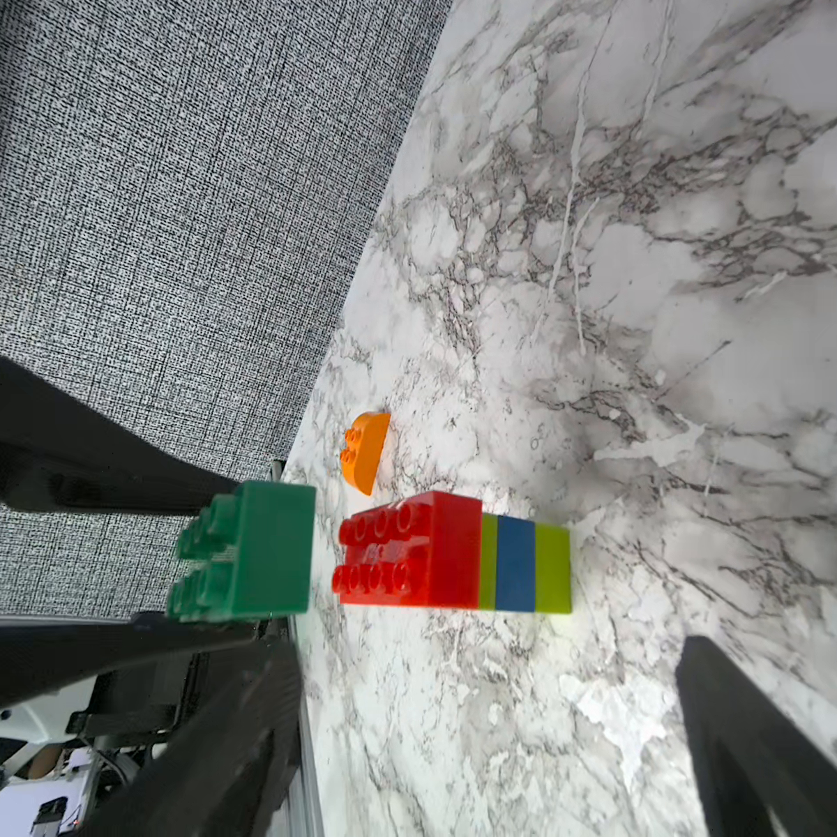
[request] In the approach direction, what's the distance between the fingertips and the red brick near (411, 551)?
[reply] 56 millimeters.
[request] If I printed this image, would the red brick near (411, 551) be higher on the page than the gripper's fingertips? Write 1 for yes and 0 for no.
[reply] 1.
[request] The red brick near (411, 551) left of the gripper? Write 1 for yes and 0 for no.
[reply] 1
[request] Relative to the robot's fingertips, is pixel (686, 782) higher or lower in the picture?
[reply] Lower.
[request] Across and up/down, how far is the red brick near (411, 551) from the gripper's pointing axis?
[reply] 25 millimeters to the left and 21 millimeters down.
